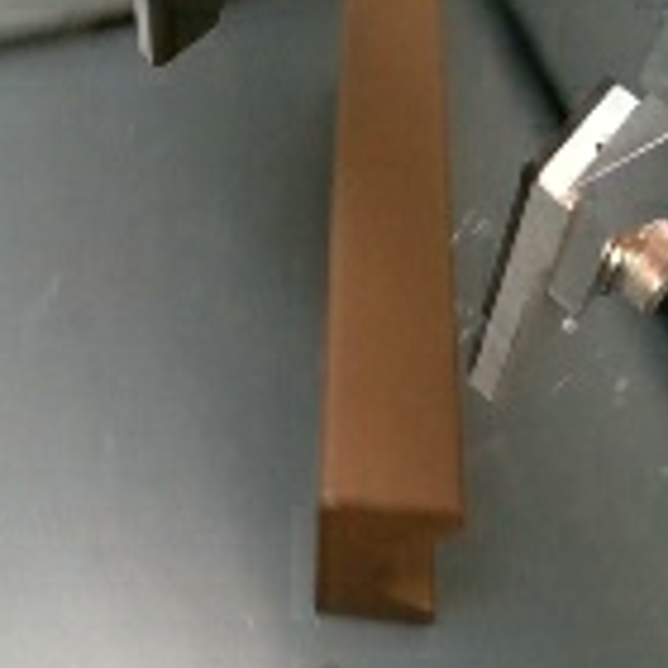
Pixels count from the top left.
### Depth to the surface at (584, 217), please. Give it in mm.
108 mm.

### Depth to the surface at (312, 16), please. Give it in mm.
286 mm.

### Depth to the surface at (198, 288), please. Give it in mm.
226 mm.

